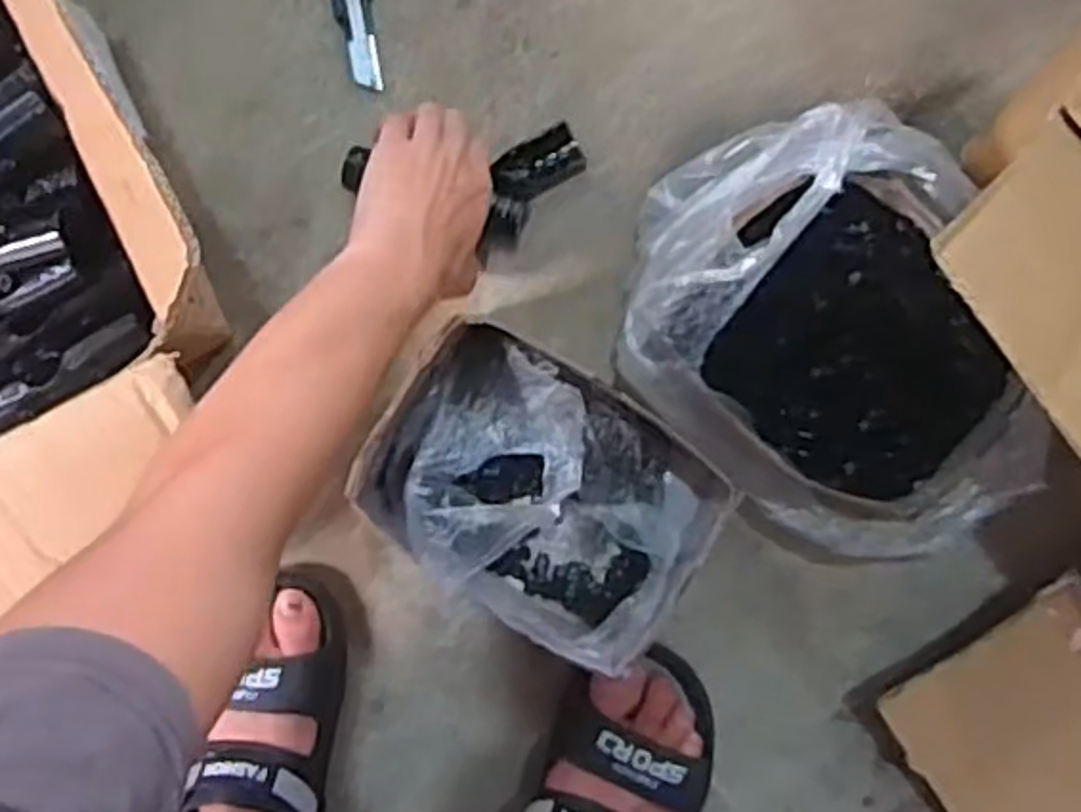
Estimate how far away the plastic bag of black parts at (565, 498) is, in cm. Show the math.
Edges: (389, 406), (684, 590)
True span ≈ 22.3 cm
Span in the image = √((684 − 389)² + (590 − 406)²) = 348 px
Focal length ≈ 1070 px
Depth = focal length × true span / span in the image = 1070 × 22.3 / 348 = 68.6 cm
